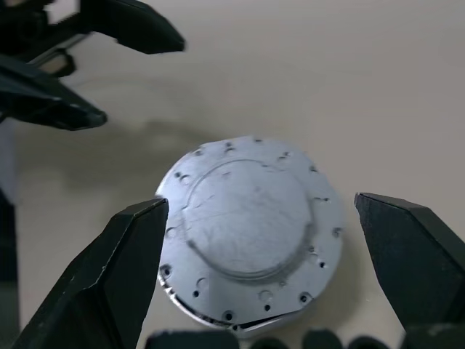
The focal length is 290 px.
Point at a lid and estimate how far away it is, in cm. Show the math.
Position in the image: (251, 219)
Edge pixels: (248, 136), (253, 334)
Size in pixels = √((253 − 248)² + (334 − 136)²) = 198 px
Real size ≈ 9.3 cm
Depth = focal length × real size ÷ size in pixels = 290 × 9.3 ÷ 198 = 13.6 cm
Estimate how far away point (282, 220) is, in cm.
12.9
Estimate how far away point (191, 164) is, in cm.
14.6
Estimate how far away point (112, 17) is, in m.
0.17
